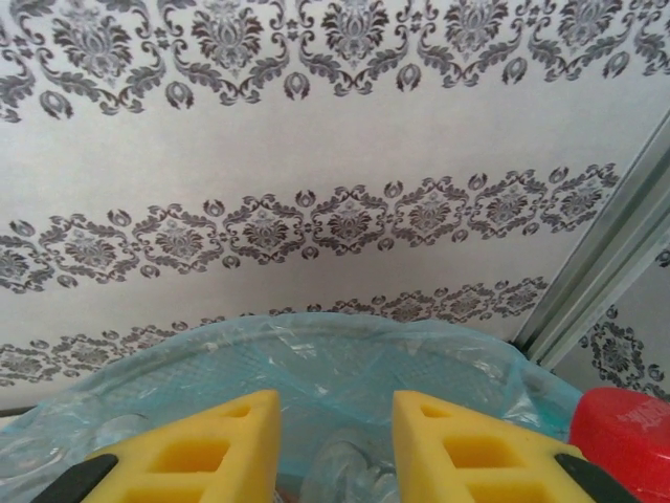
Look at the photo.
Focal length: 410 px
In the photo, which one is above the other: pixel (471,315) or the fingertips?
pixel (471,315)
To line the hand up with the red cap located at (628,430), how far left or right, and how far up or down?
right by 2.9 inches, down by 0.4 inches
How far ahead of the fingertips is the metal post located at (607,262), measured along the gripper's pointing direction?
8.9 inches
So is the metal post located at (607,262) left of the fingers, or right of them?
right
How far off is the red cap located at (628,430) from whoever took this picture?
4.0 inches
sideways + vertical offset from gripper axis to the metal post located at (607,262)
right by 8.8 inches, down by 3.0 inches
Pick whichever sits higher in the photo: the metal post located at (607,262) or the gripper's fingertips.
the metal post located at (607,262)
